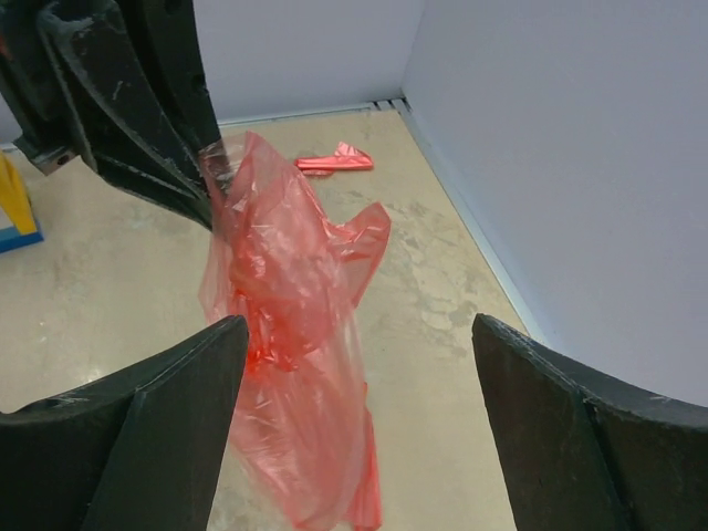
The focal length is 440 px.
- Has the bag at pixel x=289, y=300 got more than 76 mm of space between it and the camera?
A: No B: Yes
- B: Yes
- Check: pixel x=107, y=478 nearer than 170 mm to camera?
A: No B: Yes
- B: Yes
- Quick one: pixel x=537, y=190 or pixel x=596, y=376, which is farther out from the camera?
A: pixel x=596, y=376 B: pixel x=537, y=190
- B: pixel x=537, y=190
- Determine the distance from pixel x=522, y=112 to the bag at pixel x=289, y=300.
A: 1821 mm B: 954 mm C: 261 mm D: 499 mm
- D: 499 mm
